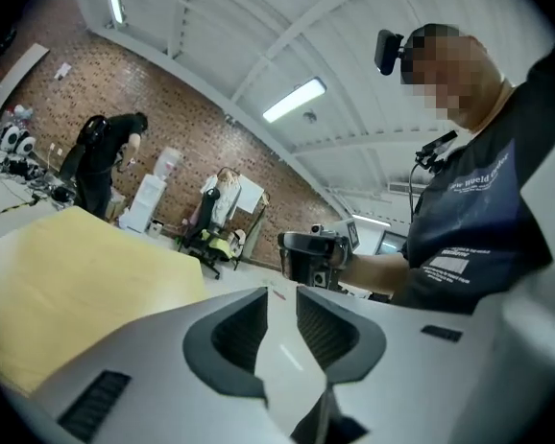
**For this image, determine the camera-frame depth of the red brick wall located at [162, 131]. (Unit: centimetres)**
174.7 centimetres

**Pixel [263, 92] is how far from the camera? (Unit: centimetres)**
190.8 centimetres

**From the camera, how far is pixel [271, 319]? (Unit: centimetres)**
163.8 centimetres

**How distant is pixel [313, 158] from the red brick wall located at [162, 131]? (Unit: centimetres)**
307.4 centimetres

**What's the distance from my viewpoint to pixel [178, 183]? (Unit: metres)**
2.129 metres

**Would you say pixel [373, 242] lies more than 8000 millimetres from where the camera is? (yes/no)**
No

